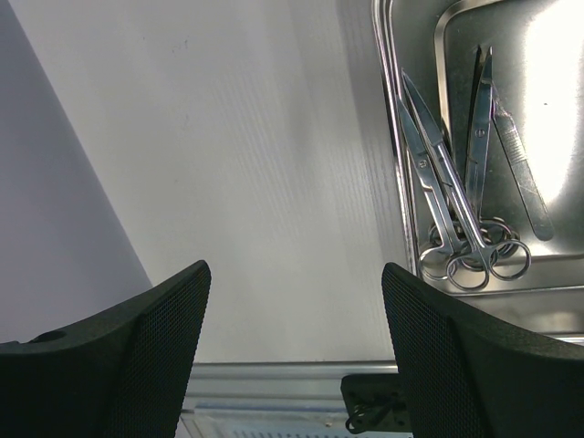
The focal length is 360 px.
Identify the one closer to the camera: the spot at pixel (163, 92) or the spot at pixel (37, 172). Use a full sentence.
Out of the spot at pixel (163, 92) and the spot at pixel (37, 172), closest to the camera is the spot at pixel (163, 92).

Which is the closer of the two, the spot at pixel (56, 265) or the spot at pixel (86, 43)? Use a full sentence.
Between the spot at pixel (86, 43) and the spot at pixel (56, 265), the nearer to the camera turns out to be the spot at pixel (86, 43).

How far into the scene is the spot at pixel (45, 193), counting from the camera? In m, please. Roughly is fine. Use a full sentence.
The spot at pixel (45, 193) lies at roughly 0.32 meters from the camera.

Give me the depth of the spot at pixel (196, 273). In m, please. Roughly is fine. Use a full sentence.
The distance from the camera to the spot at pixel (196, 273) is 0.13 meters.

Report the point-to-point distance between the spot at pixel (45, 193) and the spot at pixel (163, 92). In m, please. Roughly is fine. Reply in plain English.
Straight-line distance, the spot at pixel (45, 193) to the spot at pixel (163, 92): 0.16 meters.

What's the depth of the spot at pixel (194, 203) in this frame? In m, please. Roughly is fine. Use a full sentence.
Measured from the camera, the spot at pixel (194, 203) is 0.29 meters away.

